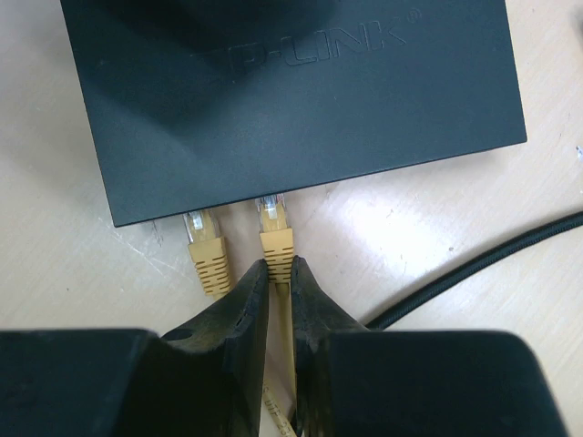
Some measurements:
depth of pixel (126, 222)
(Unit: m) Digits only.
0.128
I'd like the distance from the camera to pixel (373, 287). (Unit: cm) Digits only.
16.2
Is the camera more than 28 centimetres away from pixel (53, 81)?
no
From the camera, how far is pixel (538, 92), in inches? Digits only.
6.4
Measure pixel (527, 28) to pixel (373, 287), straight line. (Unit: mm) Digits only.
135
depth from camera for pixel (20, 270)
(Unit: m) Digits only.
0.152
